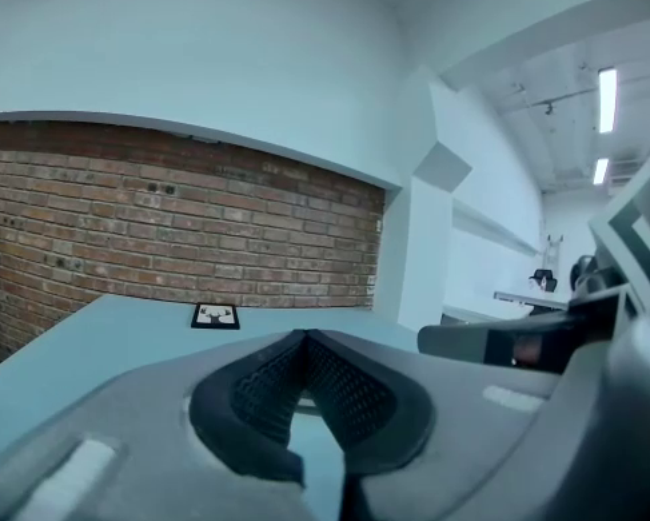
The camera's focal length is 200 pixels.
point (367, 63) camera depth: 0.813 m
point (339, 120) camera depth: 0.772 m
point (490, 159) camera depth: 1.717 m
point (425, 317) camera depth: 1.097 m
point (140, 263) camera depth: 0.598 m
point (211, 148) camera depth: 0.661 m
